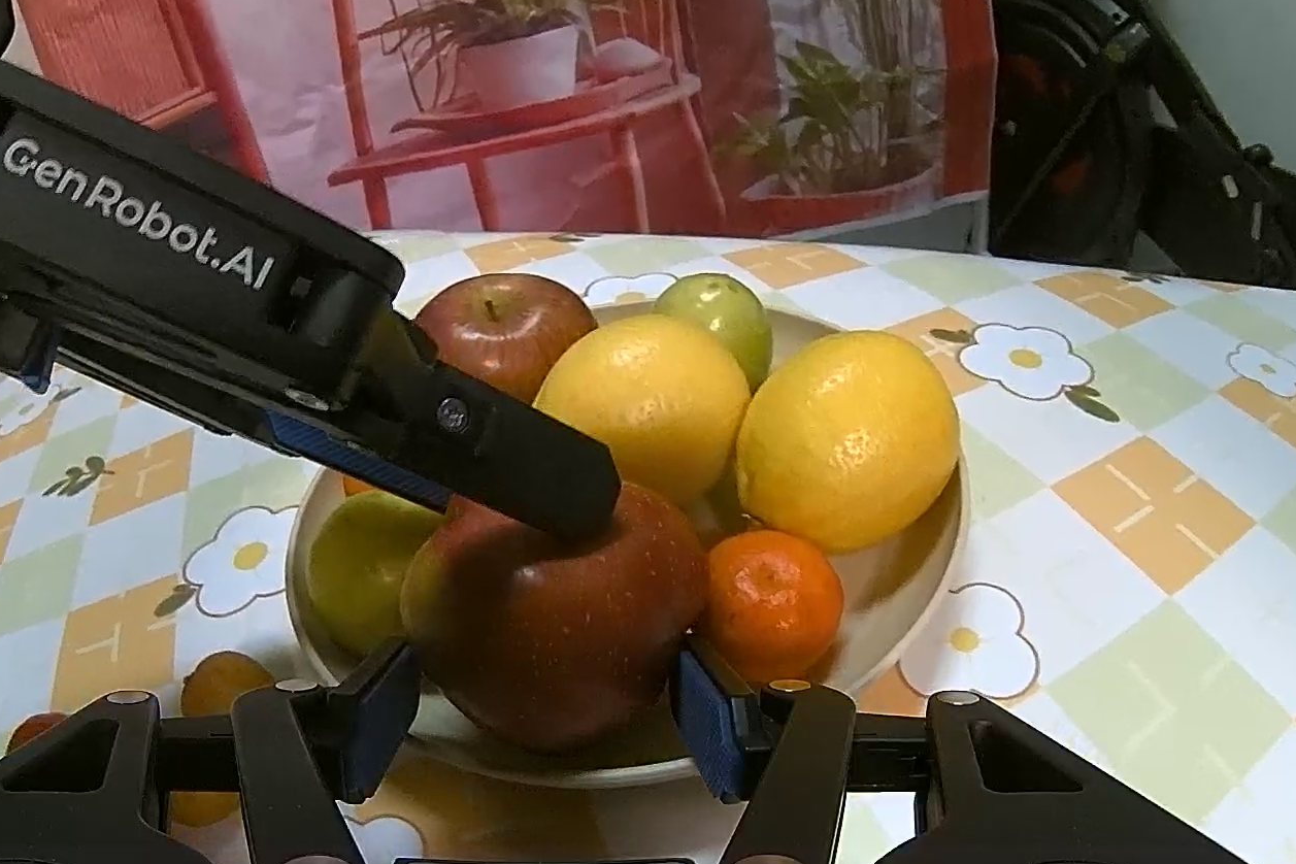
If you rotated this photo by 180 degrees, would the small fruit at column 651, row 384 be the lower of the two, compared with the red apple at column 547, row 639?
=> Yes
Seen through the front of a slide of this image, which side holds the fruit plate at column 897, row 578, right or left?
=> Right
